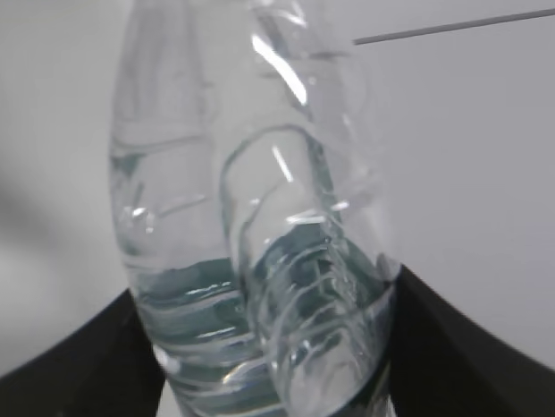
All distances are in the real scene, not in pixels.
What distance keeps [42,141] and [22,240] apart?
0.171ft

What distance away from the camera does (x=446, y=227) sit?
343mm

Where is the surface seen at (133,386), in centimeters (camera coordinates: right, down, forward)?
(-2.9, 3.6, 9.1)

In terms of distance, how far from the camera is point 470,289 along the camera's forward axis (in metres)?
0.326

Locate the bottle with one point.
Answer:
[260, 217]

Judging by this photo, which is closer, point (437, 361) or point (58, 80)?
point (437, 361)

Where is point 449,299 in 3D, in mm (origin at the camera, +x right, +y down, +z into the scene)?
(128, 67, 329)

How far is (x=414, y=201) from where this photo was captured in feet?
1.159

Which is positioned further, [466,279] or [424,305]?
[466,279]

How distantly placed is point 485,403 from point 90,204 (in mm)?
246

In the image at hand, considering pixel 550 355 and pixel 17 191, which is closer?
pixel 17 191

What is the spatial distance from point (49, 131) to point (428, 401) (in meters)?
0.227

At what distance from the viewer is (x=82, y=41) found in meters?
0.261

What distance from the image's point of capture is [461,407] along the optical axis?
0.071 m

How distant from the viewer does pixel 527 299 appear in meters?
0.317

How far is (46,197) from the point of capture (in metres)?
0.233

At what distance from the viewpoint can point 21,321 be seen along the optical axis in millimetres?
217

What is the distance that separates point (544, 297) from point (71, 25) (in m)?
0.358
